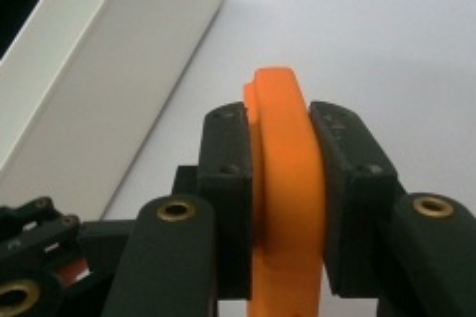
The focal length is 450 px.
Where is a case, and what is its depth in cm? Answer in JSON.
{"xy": [284, 110], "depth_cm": 10.1}
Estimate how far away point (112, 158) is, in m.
0.344
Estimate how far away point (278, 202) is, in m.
0.086
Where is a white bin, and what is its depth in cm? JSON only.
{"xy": [77, 90], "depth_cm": 30.9}
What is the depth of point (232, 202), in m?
0.078
